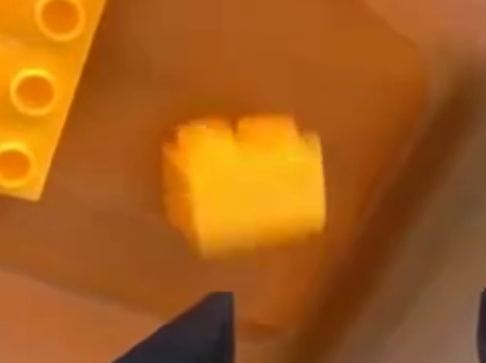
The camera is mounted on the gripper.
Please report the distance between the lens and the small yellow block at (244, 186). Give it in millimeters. 156mm.
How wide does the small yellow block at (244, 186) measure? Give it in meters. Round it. 0.04m.
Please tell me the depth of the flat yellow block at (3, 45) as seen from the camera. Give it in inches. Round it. 5in.
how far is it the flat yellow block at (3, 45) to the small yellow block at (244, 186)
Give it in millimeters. 59mm.
